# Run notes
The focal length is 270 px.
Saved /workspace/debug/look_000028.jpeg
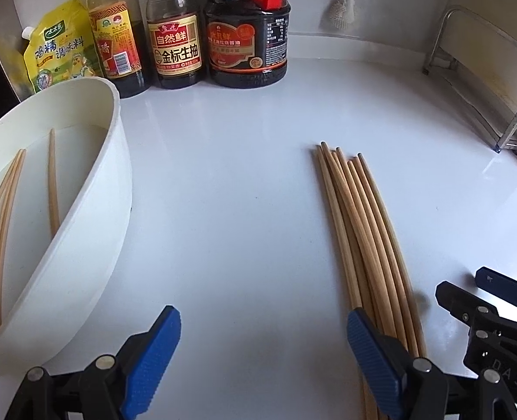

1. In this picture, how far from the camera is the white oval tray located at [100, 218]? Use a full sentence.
The depth of the white oval tray located at [100, 218] is 13.0cm.
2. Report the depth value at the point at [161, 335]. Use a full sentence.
The camera is separated from the point at [161, 335] by 9.0cm.
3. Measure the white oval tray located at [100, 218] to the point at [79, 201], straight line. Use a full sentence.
The direct distance between the white oval tray located at [100, 218] and the point at [79, 201] works out to 2.5cm.
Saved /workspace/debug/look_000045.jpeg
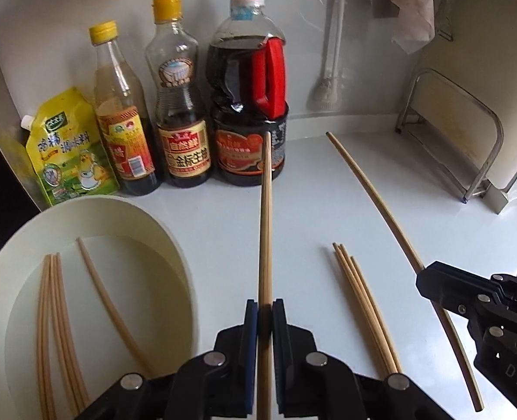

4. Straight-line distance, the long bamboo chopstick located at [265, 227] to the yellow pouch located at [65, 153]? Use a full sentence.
The Euclidean distance from the long bamboo chopstick located at [265, 227] to the yellow pouch located at [65, 153] measures 34.5cm.
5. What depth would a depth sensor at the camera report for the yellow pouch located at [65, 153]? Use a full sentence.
The depth of the yellow pouch located at [65, 153] is 31.1cm.
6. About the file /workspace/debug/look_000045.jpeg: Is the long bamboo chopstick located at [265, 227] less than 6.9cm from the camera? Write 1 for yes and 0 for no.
0
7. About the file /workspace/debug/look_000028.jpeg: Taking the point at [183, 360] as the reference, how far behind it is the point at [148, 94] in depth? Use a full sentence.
The depth of the point at [148, 94] minus the depth of the point at [183, 360] comes out to 17.3cm.
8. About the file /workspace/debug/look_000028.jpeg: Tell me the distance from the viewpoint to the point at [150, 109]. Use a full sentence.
The distance between the lens and the point at [150, 109] is 28.8cm.
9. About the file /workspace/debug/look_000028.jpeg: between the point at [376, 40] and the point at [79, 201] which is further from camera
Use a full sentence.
Between the point at [79, 201] and the point at [376, 40], the one that lies farther from the camera is the point at [376, 40].
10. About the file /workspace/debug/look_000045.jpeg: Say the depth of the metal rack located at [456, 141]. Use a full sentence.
The metal rack located at [456, 141] sits 36.2cm from the camera.
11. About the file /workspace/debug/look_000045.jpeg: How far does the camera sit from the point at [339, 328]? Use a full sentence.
The camera is separated from the point at [339, 328] by 24.0cm.
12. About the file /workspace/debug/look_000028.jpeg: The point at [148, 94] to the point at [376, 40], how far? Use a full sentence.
distance from the point at [148, 94] to the point at [376, 40] is roughly 36.8cm
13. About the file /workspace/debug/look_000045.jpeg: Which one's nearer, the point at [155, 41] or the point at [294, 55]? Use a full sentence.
Of the point at [155, 41] and the point at [294, 55], the one in front from the camera's view is the point at [155, 41].
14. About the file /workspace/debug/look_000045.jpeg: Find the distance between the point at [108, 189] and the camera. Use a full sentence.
Looking through the camera, the point at [108, 189] is about 36.2cm away.
